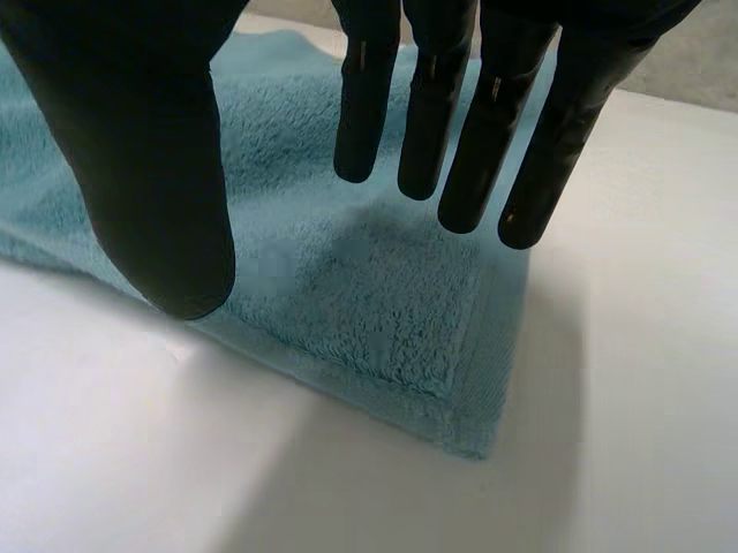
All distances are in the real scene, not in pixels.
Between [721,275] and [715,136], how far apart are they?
0.820ft

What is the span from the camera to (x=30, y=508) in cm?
20.5

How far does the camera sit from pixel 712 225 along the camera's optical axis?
1.246 ft

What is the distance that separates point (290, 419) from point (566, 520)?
14.4cm

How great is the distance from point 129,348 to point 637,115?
0.565 metres

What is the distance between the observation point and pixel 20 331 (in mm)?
262

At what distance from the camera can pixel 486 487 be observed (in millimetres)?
223

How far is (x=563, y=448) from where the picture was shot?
0.239 m

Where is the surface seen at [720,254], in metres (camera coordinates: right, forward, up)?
(0.280, 0.355, 0.015)

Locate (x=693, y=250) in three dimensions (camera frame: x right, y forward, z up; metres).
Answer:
(0.259, 0.355, 0.017)

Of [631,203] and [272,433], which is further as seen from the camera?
[631,203]

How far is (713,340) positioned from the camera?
294mm

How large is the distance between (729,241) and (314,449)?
368mm

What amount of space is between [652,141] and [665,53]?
16.8 centimetres

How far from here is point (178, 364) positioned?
25.9cm

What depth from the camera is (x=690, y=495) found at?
0.227 meters

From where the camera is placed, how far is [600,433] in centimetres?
24.6

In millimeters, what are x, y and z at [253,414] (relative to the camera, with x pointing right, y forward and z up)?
(-60, 242, -76)

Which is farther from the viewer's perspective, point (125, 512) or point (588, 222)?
point (588, 222)

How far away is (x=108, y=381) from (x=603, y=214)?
0.383m
